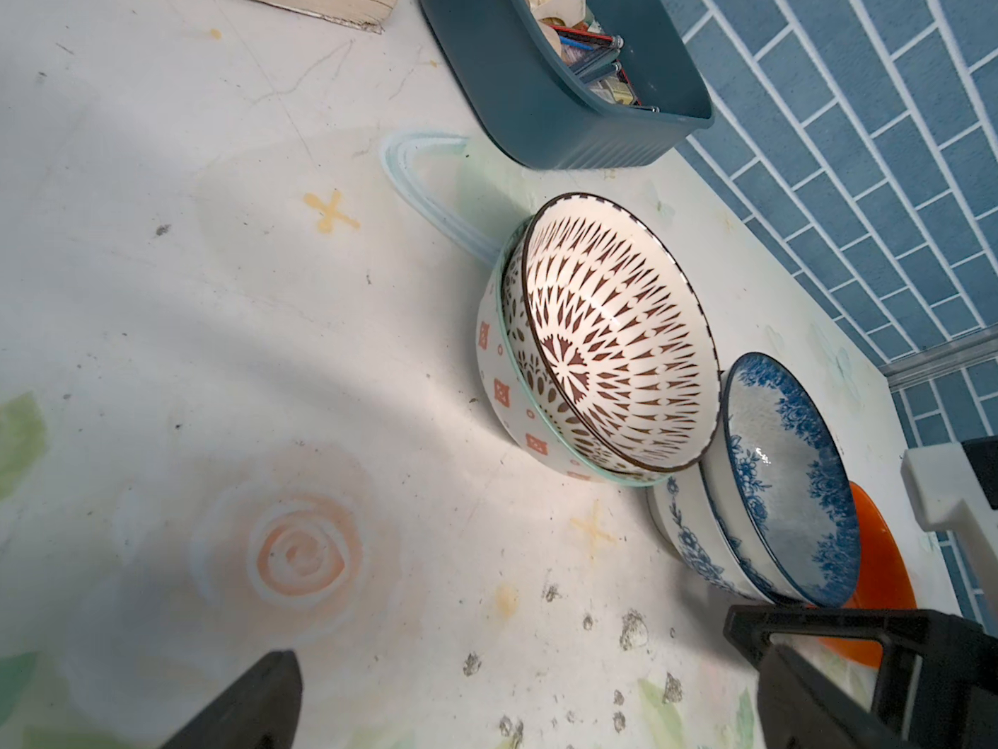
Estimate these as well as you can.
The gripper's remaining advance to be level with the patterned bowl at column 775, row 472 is 0.169 m.
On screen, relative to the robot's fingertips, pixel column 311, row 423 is higher.
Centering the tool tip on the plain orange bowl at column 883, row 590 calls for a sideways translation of 0.235 m to the right.
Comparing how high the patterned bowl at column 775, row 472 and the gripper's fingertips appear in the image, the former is higher.
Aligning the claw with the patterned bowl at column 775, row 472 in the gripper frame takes 0.149 m to the right and 0.085 m down.
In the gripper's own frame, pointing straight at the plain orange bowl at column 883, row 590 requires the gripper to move down.
